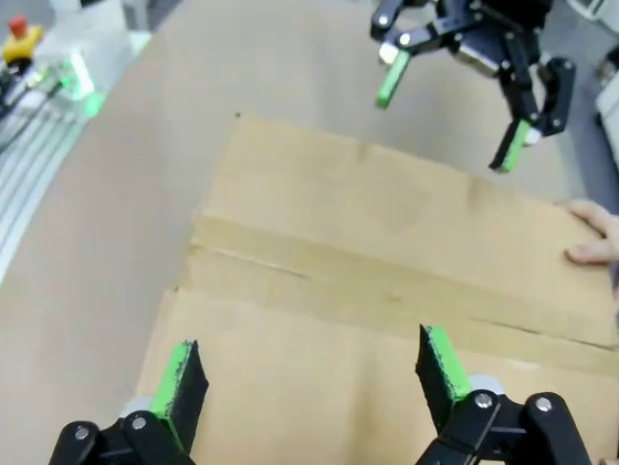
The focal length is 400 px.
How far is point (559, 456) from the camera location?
0.220 feet

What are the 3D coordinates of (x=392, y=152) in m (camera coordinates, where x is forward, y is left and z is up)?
(0.313, -0.067, 0.064)

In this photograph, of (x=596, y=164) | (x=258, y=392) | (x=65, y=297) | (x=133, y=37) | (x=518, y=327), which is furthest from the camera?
(x=596, y=164)

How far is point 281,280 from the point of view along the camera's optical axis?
0.807ft

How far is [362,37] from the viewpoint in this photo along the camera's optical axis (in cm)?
55.8

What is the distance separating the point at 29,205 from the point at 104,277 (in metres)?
0.271

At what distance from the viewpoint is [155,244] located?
1.134 feet

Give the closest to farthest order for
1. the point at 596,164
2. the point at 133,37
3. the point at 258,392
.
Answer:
the point at 258,392 → the point at 133,37 → the point at 596,164

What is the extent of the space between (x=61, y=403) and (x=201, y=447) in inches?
6.80

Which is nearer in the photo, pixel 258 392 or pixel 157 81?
pixel 258 392

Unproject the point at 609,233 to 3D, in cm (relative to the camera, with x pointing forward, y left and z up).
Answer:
(28.7, -26.7, 0.3)

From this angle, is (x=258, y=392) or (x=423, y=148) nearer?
(x=258, y=392)

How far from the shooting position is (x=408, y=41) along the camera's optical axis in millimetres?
250

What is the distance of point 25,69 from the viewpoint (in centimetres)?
57.4

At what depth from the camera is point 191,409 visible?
12.0 centimetres

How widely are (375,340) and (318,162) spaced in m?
0.135

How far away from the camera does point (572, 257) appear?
0.924ft

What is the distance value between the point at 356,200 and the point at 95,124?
0.316 metres

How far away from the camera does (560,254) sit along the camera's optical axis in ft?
0.941

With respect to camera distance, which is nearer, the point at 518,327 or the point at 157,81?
the point at 518,327

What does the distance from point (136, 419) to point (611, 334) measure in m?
0.334

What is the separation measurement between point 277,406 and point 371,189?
166 mm

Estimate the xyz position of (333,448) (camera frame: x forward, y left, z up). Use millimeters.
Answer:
(195, -14, -116)
